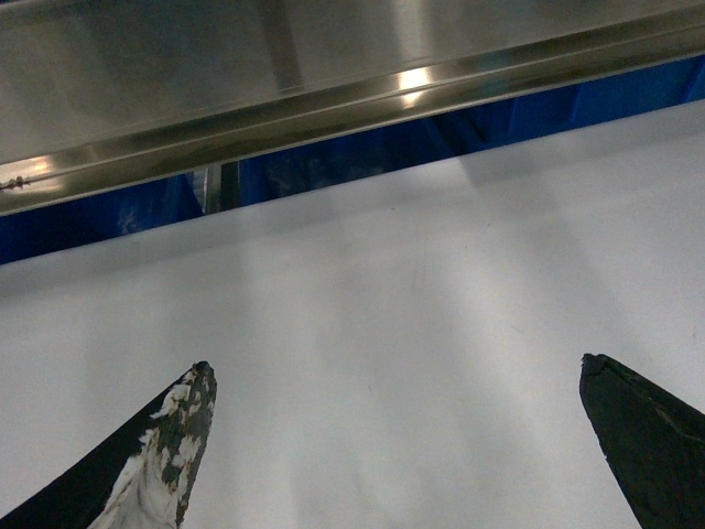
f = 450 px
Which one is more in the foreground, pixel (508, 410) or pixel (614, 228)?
pixel (508, 410)
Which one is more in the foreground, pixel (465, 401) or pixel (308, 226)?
pixel (465, 401)
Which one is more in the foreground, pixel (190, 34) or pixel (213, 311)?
pixel (190, 34)
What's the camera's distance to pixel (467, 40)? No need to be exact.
24 cm
